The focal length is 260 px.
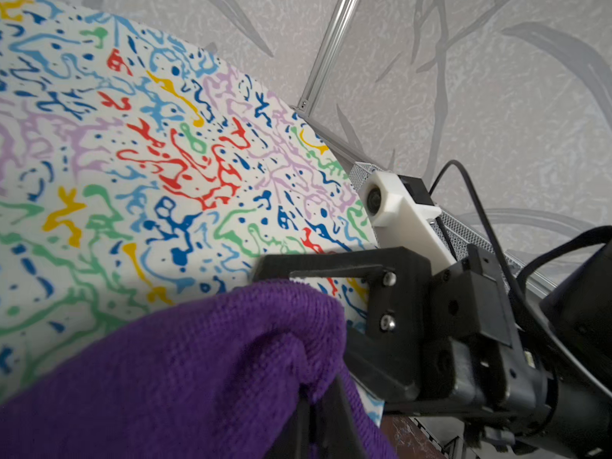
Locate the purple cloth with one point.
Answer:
[184, 377]

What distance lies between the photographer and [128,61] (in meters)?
0.14

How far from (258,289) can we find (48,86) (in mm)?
129

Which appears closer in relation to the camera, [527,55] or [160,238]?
[160,238]

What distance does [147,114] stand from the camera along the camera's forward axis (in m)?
0.13

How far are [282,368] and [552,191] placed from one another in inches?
22.64

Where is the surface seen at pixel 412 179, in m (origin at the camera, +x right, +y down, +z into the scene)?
(0.082, -0.036, 0.195)

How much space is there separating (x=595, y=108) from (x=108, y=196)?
0.63m

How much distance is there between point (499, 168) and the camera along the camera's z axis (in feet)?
1.56

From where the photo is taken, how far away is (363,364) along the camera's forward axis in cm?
10.3

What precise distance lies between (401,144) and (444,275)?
513 mm

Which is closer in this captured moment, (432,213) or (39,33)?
(39,33)

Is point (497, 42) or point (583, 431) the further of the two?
point (497, 42)

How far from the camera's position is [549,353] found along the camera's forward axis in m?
0.13

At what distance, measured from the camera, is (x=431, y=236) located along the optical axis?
0.16 meters

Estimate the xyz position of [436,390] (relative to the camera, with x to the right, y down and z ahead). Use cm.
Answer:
(4.9, 5.6, 9.5)

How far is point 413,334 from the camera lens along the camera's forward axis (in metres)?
0.11

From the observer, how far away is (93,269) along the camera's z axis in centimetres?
9.5
